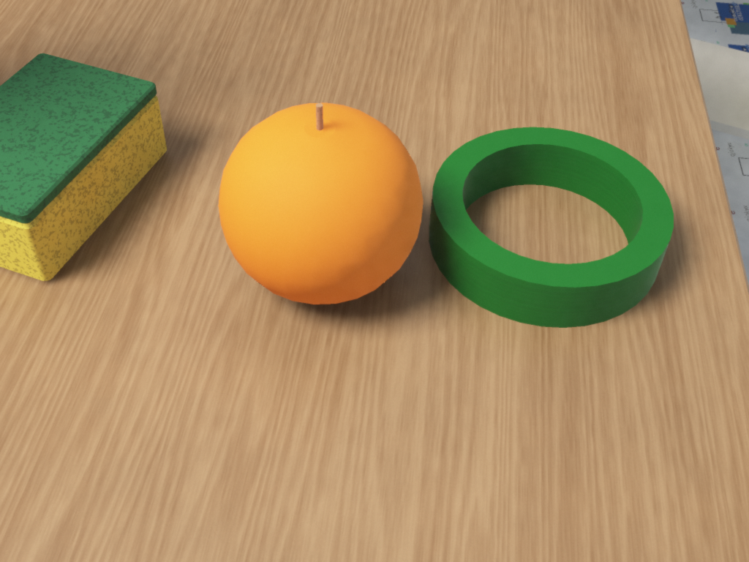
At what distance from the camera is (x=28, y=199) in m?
0.35

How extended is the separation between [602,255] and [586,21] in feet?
0.65

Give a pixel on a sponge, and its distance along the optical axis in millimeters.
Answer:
(69,156), 365 millimeters

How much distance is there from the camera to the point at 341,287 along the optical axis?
0.33 meters

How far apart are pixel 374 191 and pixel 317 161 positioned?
0.02 m

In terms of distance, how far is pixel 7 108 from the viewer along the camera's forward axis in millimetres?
386

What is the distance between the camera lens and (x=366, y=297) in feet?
1.21

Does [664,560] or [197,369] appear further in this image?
[197,369]

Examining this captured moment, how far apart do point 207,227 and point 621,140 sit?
210mm

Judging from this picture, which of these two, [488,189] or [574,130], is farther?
[574,130]

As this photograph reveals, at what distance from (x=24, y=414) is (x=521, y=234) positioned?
0.715 feet

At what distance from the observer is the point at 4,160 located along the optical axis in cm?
36.2

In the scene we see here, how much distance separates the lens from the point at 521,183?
42.0 cm

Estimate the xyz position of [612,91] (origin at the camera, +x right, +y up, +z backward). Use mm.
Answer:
(127, 101, -476)

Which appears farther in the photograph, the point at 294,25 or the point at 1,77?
the point at 294,25

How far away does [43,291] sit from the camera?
366 millimetres

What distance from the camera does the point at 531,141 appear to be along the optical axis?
405mm

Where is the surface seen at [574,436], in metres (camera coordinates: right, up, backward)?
(0.073, -0.057, -0.325)
